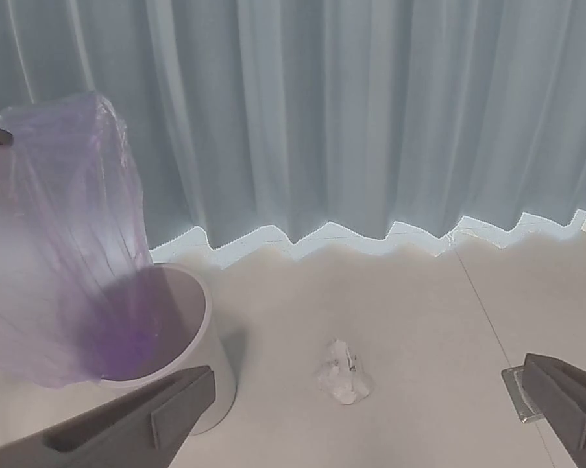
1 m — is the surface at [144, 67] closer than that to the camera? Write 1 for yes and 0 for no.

1

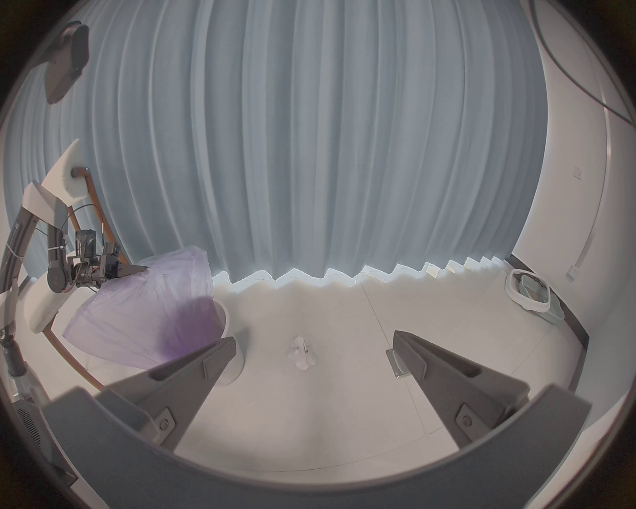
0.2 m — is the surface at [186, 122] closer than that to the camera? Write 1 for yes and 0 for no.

0

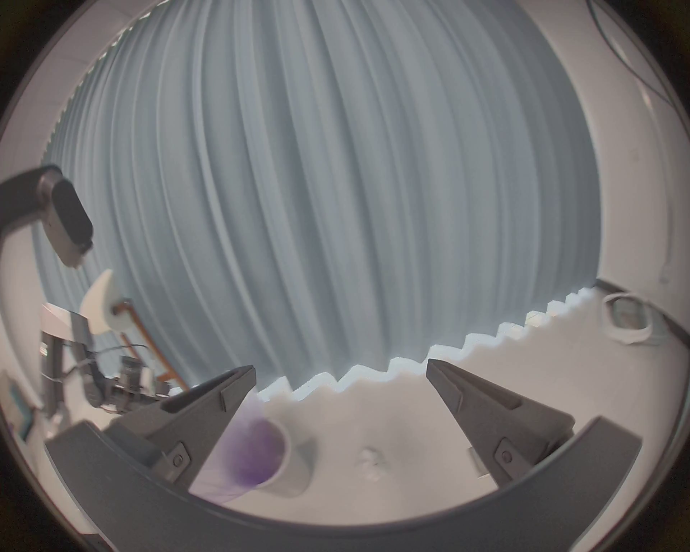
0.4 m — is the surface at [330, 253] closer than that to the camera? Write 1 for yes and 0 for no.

0

